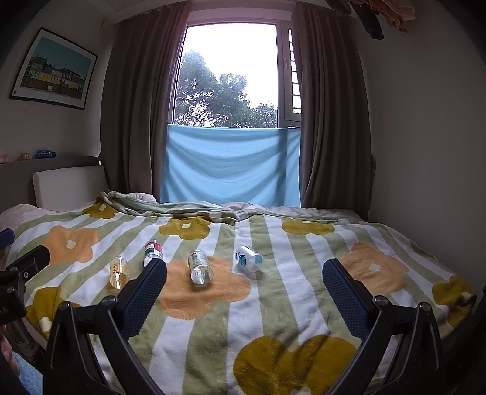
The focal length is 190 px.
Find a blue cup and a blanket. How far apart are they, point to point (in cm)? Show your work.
Blue cup: pixel (249, 258), depth ~ 50.9 cm
Blanket: pixel (273, 319), depth ~ 32.6 cm
Gap in the image plane ~ 9.4 cm
Depth gap = 50.9 - 32.6 = 18.3 cm
Total distance = sqrt(gap in the image plane**2 + depth gap**2) = sqrt(9.4**2 + 18.3**2) = 20.6 cm
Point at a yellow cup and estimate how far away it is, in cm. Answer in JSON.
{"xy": [118, 271], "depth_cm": 38.0}
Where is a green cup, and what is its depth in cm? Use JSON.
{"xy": [200, 266], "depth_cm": 44.8}
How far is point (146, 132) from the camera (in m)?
1.09
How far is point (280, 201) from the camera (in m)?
1.44
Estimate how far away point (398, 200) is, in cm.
85.6
